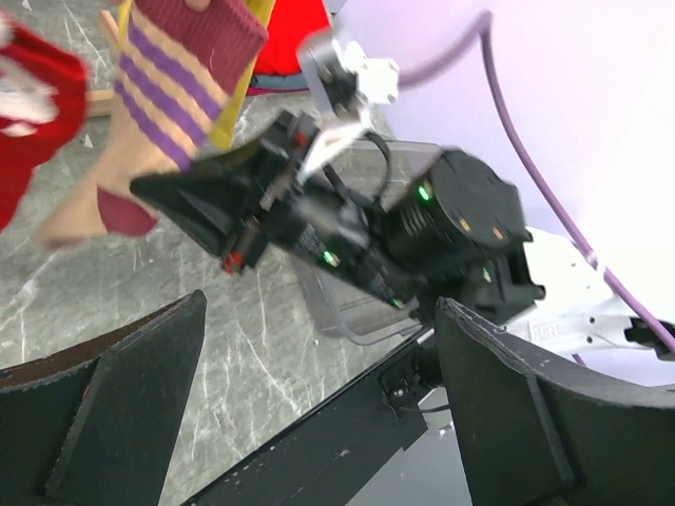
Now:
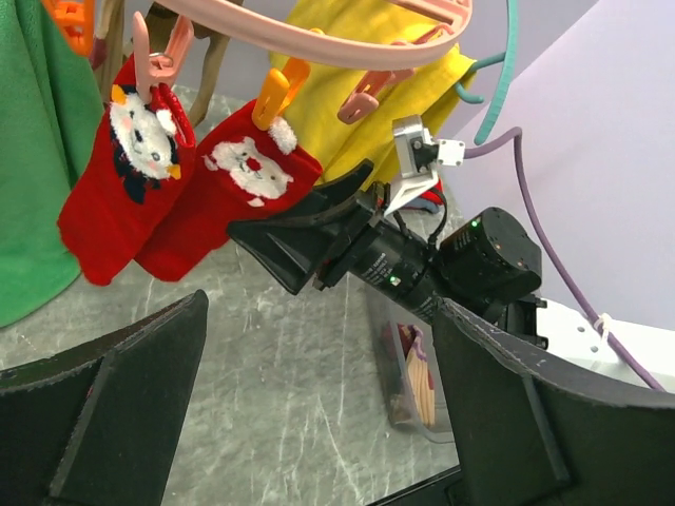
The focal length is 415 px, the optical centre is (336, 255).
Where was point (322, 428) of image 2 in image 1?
[246, 353]
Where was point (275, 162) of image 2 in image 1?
moved
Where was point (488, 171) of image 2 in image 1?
[395, 34]
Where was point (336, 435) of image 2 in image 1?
[263, 356]
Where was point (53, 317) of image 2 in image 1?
out of view
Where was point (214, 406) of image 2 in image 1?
hidden
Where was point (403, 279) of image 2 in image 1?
moved
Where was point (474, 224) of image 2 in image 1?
moved
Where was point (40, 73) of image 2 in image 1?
out of view
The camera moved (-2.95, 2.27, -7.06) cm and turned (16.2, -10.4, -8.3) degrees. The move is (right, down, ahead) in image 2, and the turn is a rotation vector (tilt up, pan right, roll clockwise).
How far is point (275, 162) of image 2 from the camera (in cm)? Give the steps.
Same point in image 1: it moved, so can't triangulate
Estimated depth ≈ 29.4 cm
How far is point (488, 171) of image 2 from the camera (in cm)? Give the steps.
Same point in image 1: (395, 34)
Lens distortion: small
Corrected for the turn = (395, 34) rotated by (-16.2, 10.4, 8.3) degrees = (487, 176)
Disparity in y = 176 − 171 = 5 px, too small to triangulate
Estimated depth ≈ 99.5 cm
